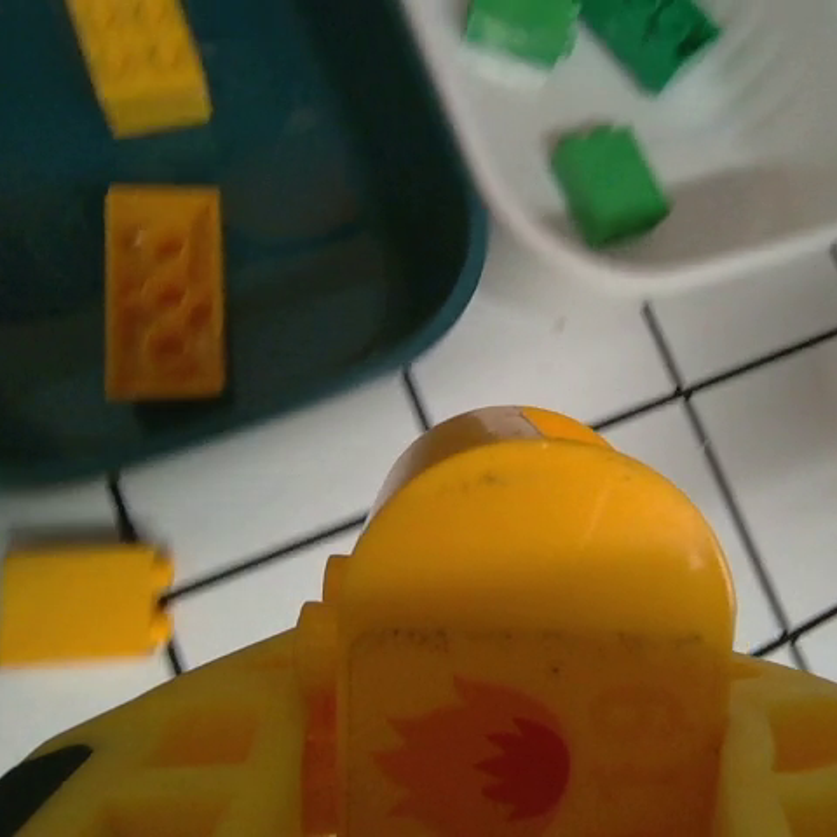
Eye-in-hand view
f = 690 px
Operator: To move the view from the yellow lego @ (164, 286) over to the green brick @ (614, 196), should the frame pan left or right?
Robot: right
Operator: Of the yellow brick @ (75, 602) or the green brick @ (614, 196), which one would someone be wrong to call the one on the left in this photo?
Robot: the green brick
